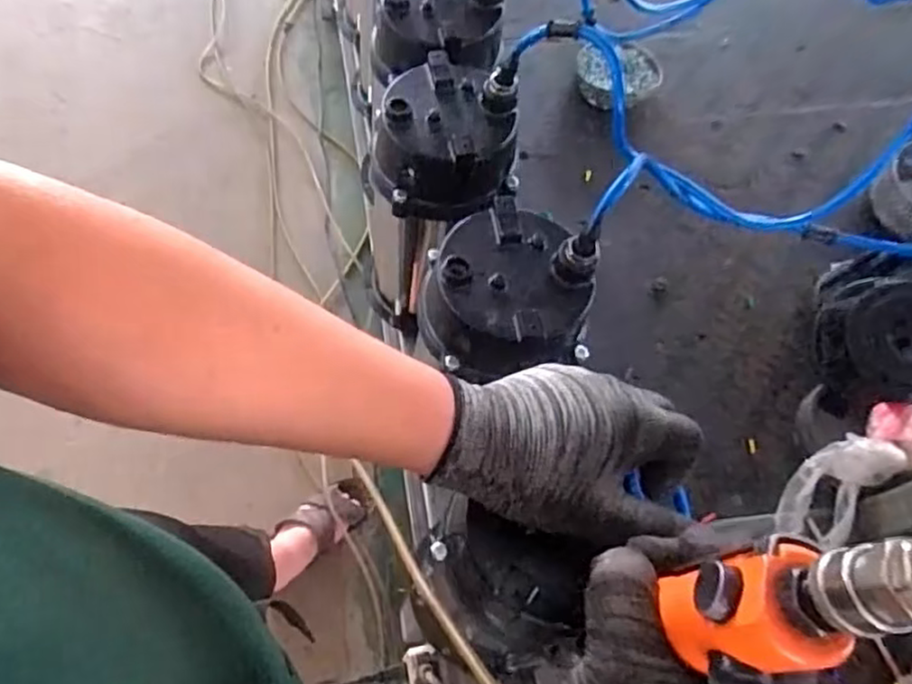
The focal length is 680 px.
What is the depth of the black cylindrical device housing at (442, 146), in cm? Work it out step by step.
Edge pixels: (438, 50), (438, 220)
Actual size ≈ 14.2 cm
Apparent size = 220 - 50 = 170 px
Distance from the camera = focal length × actual size / apparent size = 680 × 14.2 / 170 = 56.8 cm
